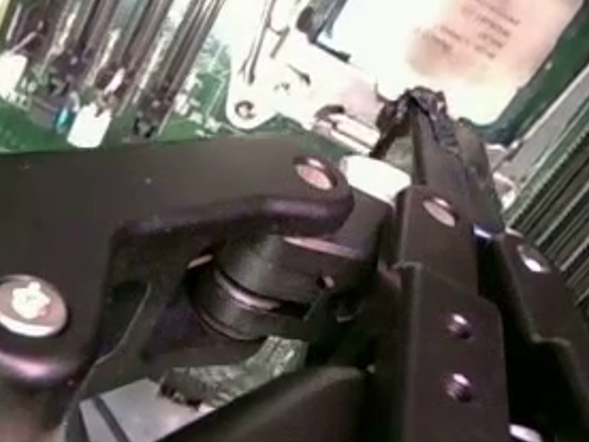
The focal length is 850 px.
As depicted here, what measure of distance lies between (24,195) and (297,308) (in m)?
0.04

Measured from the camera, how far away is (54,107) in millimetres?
193

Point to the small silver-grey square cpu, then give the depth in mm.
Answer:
[466, 28], 180 mm

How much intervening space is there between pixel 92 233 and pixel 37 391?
0.067ft

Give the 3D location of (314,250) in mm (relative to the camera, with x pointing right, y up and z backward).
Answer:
(3, -4, -113)

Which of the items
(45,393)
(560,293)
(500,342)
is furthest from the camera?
(560,293)

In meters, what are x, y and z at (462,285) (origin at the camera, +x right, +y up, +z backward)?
(0.022, -0.008, -0.109)

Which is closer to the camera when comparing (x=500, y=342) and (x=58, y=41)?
(x=500, y=342)

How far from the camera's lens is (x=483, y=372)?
0.293 feet

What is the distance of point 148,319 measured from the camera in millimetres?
104

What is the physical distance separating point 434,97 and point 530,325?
0.07m

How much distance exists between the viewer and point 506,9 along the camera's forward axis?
17.7 centimetres

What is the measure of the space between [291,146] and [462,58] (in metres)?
0.08

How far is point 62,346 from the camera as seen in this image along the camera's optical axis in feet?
0.24

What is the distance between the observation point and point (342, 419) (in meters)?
0.09

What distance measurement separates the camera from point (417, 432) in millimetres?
76

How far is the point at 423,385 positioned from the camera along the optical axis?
0.272 feet

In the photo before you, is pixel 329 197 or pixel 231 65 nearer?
pixel 329 197
